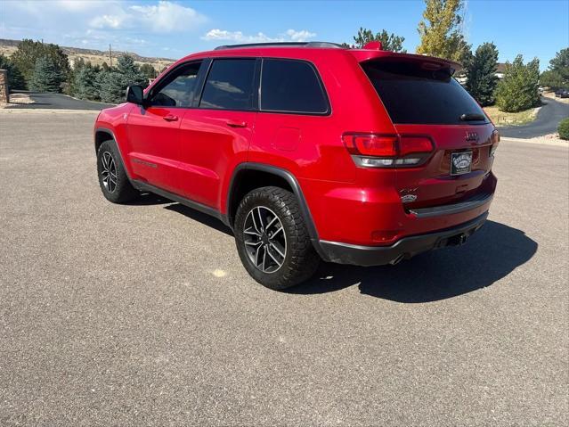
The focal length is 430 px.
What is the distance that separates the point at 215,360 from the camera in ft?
8.36

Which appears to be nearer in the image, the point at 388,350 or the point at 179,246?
the point at 388,350

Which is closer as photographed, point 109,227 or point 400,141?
point 400,141

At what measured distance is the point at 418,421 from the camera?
2175mm

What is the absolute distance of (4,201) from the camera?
5.46 m

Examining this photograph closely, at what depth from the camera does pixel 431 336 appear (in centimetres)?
291

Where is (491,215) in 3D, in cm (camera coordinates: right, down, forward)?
(285, 2, 591)

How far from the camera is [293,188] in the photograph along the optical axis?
302 cm

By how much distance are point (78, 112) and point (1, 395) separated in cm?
2096

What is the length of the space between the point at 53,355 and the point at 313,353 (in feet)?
5.04

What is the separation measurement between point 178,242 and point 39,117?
1589 centimetres

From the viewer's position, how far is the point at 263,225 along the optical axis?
11.2 ft

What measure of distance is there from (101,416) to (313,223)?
5.52 feet

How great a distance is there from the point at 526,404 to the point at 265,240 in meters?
2.00

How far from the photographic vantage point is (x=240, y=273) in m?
3.73

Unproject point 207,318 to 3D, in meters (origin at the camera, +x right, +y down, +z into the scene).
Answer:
(-0.54, 0.73, 2.99)

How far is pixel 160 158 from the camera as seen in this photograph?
4440 mm

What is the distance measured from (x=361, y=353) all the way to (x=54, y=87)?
44.5 meters

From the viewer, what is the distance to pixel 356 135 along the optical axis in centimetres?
270

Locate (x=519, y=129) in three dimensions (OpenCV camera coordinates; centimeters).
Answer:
(1740, -620, 3189)

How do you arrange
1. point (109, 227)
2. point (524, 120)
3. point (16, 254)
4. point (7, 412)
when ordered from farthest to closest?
point (524, 120), point (109, 227), point (16, 254), point (7, 412)

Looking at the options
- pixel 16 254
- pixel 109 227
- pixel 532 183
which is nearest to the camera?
pixel 16 254

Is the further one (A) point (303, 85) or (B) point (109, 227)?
(B) point (109, 227)
